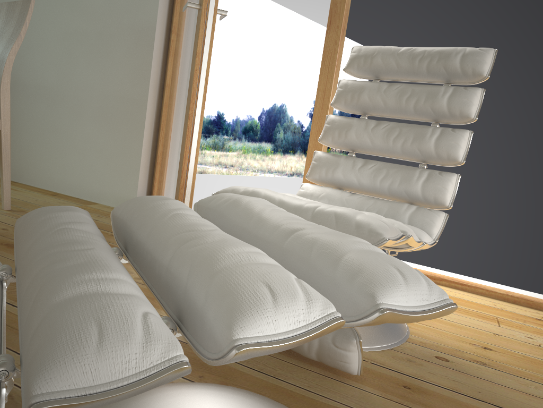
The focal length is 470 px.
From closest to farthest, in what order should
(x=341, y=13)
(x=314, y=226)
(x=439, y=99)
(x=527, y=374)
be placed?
(x=314, y=226) → (x=527, y=374) → (x=439, y=99) → (x=341, y=13)

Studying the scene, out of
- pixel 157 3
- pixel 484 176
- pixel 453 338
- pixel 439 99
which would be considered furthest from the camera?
pixel 157 3

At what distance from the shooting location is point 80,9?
280cm

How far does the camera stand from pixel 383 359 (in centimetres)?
128

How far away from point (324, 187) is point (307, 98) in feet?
76.6

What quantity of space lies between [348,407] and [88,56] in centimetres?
251

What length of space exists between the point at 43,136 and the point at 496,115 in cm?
259

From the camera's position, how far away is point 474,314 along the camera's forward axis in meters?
1.78

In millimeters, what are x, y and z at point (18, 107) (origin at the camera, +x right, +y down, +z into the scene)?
(-1650, -539, 3062)

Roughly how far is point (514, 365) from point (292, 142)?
911 inches

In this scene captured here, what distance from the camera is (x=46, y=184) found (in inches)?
117

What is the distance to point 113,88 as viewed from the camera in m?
2.71

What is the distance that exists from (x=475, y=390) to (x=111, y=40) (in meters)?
2.49

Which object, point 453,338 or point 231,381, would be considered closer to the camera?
point 231,381

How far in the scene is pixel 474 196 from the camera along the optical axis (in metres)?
2.06

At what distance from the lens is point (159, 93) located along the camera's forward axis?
269cm

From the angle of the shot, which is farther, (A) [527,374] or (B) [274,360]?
(A) [527,374]

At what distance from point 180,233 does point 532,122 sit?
1826 millimetres

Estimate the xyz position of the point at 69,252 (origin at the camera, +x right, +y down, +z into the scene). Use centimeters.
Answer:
(-23, 7, 54)

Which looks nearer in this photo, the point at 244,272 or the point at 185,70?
the point at 244,272

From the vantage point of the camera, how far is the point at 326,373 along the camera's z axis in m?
1.16

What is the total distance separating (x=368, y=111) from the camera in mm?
1833

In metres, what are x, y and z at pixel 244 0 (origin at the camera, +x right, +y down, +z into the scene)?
(-1.16, -7.99, 19.91)
